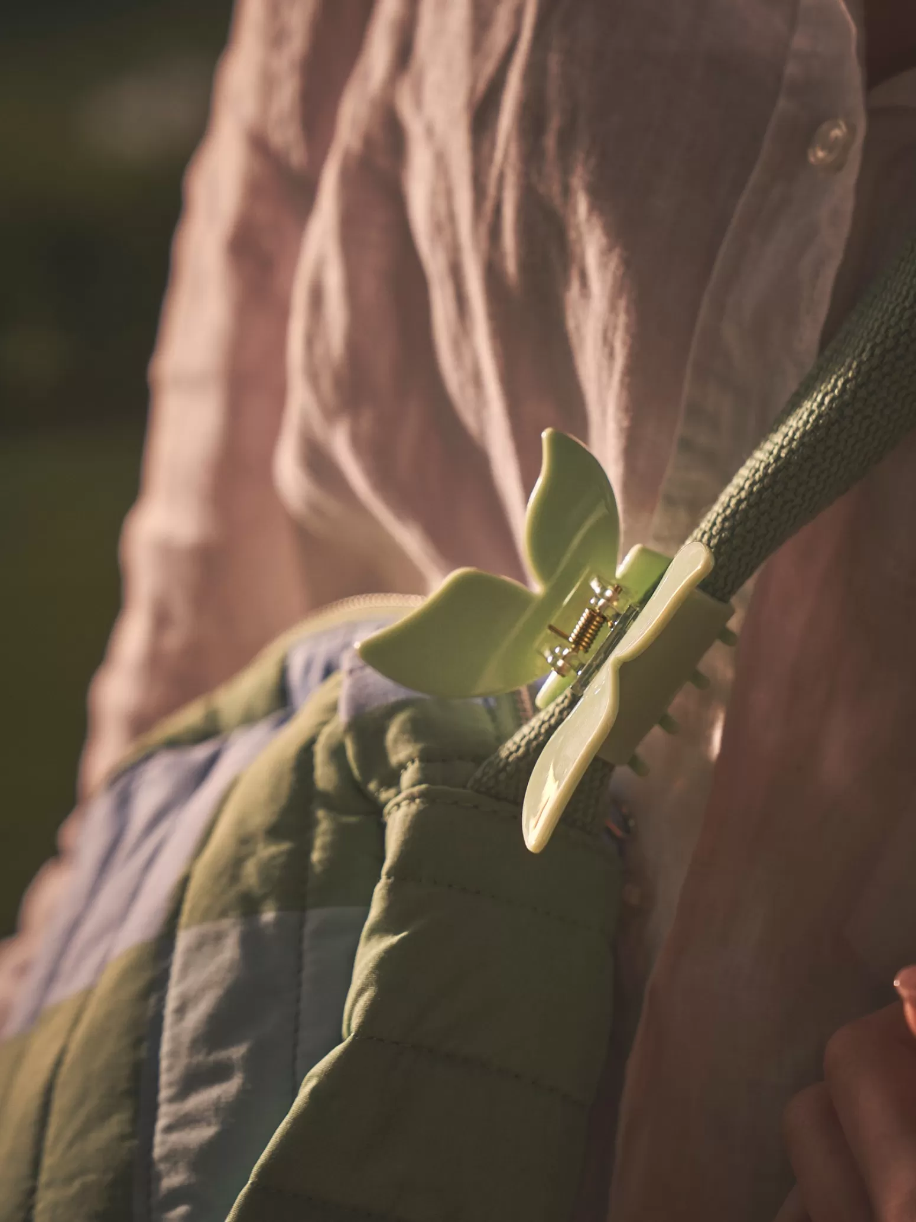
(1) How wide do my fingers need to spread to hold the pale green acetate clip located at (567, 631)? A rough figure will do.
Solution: 6 centimetres
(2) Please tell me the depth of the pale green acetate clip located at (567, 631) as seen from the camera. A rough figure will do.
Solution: 35 centimetres
